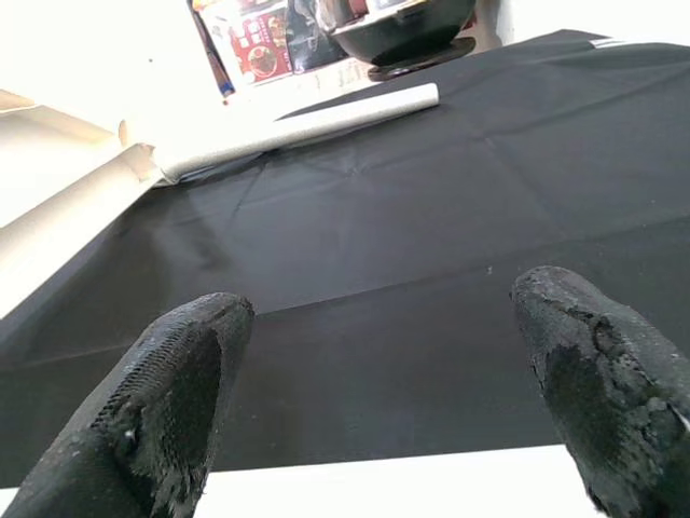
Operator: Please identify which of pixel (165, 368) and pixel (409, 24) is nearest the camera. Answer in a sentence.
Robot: Pixel (165, 368) is closer to the camera.
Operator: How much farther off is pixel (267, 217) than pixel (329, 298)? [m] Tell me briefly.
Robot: About 0.13 metres further away.
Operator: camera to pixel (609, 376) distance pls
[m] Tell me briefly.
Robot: 0.07 metres from the camera.
